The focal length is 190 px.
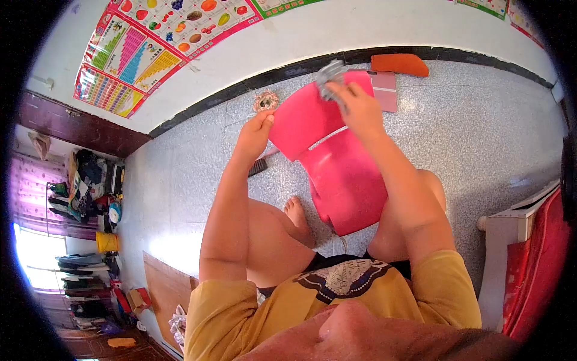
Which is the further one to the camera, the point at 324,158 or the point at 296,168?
the point at 296,168

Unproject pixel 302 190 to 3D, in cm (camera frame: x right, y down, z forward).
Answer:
(5.2, 6.2, 84.1)

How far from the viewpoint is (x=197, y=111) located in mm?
1136

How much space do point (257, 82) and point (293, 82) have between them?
0.207 meters

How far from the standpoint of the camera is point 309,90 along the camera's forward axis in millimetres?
387

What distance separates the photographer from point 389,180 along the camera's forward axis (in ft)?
1.146

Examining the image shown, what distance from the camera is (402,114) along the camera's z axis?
2.368ft

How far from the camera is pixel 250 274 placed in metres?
0.390

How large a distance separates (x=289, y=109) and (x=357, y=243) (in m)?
0.612

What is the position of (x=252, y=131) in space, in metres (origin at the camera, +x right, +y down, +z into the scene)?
(-0.080, -0.093, 0.364)

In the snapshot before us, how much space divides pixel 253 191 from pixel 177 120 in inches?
34.90

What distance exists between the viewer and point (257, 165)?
3.033 feet

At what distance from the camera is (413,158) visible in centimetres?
68.2

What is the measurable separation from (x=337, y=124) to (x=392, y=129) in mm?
408

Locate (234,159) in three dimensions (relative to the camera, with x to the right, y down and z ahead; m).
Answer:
(-0.111, -0.034, 0.351)

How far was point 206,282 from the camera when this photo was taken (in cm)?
26.4

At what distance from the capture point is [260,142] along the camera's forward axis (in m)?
0.368

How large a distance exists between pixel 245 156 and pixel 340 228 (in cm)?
36.3

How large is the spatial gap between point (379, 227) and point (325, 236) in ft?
1.179
